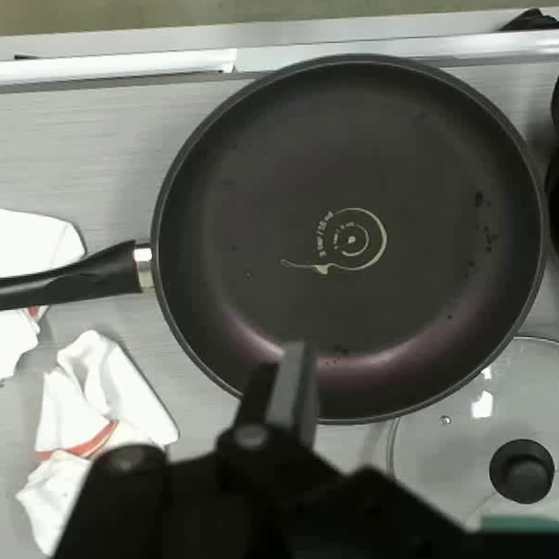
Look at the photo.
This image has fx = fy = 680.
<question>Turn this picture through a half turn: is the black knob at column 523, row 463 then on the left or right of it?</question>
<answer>Left</answer>
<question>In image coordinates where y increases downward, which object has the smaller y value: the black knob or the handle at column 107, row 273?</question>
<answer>The handle</answer>
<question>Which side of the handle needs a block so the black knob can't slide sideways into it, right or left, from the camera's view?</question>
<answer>Right</answer>
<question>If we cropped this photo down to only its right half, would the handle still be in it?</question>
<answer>No</answer>
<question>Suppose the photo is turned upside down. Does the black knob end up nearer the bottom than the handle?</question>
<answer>No</answer>
